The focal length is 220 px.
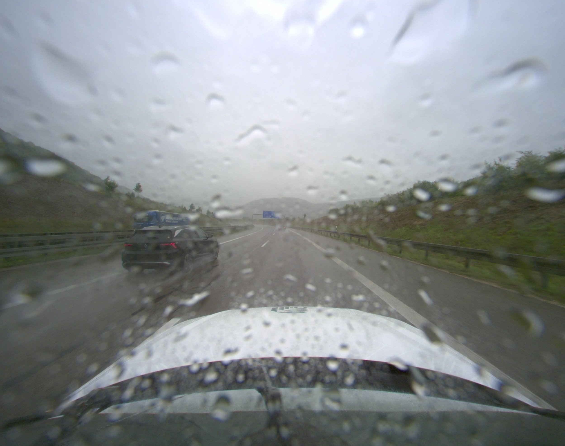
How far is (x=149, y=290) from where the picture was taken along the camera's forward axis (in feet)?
17.0

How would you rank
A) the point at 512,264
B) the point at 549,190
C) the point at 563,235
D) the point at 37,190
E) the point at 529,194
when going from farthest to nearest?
1. the point at 37,190
2. the point at 529,194
3. the point at 549,190
4. the point at 563,235
5. the point at 512,264

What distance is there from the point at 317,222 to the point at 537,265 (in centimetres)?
6250

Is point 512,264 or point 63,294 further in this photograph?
point 512,264

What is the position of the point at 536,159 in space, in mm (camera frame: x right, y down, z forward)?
(15622, -3876, 13204)

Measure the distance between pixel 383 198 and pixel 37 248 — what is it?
113ft

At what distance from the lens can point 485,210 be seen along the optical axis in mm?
12623

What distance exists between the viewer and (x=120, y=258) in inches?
201

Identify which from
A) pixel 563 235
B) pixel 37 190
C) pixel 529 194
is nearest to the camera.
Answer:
pixel 563 235

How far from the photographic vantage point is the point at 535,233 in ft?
27.6

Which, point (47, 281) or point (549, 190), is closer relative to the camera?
point (47, 281)

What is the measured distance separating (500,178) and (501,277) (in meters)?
13.1

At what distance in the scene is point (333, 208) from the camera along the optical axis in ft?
197

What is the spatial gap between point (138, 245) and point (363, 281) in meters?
5.62

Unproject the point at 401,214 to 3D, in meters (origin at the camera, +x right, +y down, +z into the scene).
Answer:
(12.39, -0.84, 22.57)

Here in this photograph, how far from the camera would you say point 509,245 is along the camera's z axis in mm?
8666

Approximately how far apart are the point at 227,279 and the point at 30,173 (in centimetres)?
6825

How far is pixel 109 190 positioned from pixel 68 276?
72.4m

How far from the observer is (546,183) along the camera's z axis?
37.3 ft

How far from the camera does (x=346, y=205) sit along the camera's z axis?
47271mm

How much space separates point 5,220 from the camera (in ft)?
90.1

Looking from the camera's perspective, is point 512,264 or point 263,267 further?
point 263,267

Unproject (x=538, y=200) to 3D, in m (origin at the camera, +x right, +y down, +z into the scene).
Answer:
(12.36, -1.09, 10.36)
